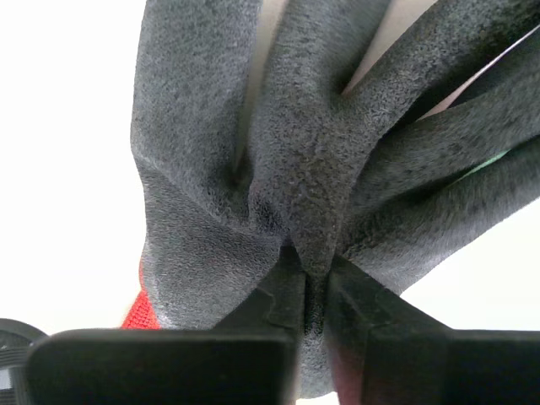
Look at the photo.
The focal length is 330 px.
In camera coordinates, pixel (65, 286) has a depth of 14.8 cm.
In this photo, of pixel (213, 368) and pixel (349, 350), the more distant one is pixel (349, 350).
By my estimate, pixel (291, 247) is 9.8 cm from the camera.
Between pixel (58, 299) and pixel (115, 207), the one more in the foreground is pixel (115, 207).
Pixel (350, 356) lies at roughly 6.9 cm from the camera.
From pixel (65, 286) to pixel (58, 299) it is 1.0 cm.
Measured point to point, pixel (349, 350) and pixel (350, 356) are 0.1 cm apart.
